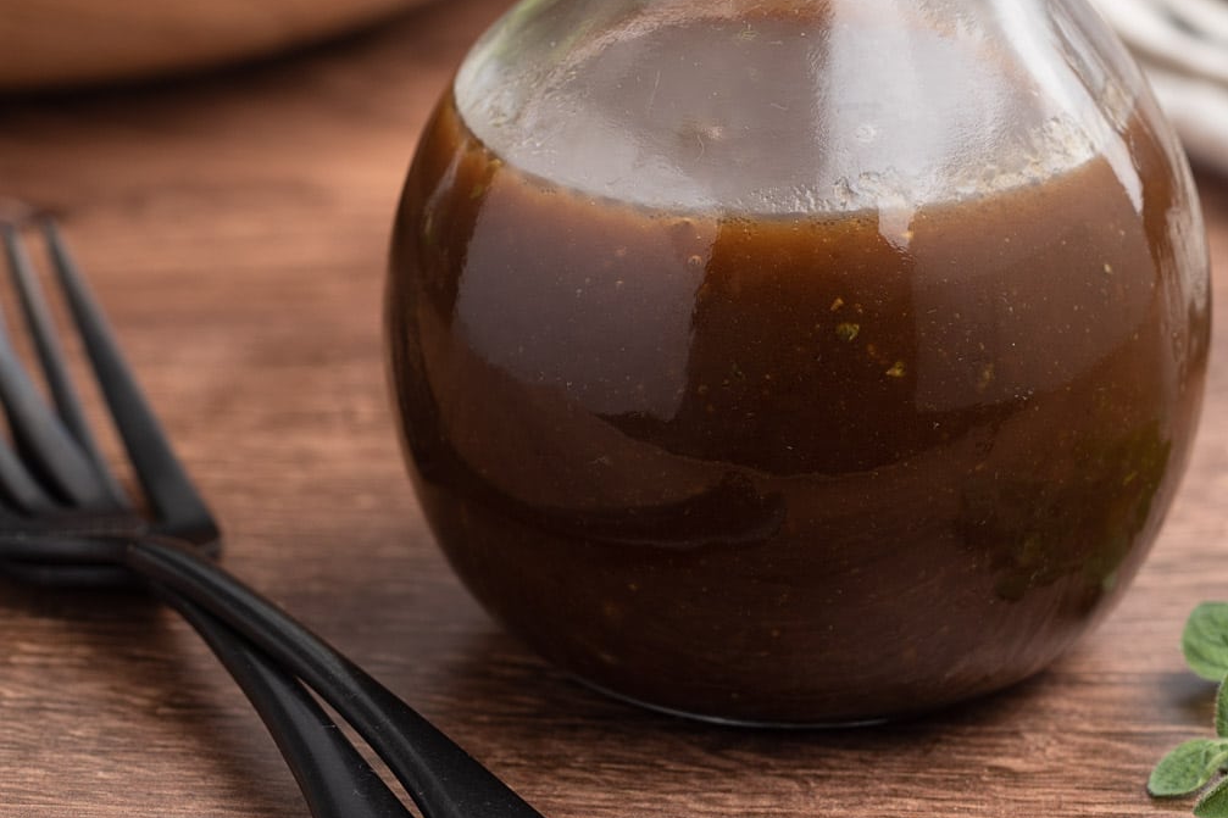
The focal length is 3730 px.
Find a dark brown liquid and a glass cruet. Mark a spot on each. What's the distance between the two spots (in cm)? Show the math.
Dark brown liquid: pixel (794, 423), depth ≈ 39.1 cm
Glass cruet: pixel (788, 133), depth ≈ 39.7 cm
Difference in the image plane ≈ 3.0 cm
Depth difference = 39.7 − 39.1 = 0.6 cm
Distance = √(difference in the image plane² + depth difference²) = √(3.0² + 0.6²) = 3.1 cm
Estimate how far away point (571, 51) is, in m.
0.41
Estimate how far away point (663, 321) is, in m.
0.39
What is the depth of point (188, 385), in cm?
50.5
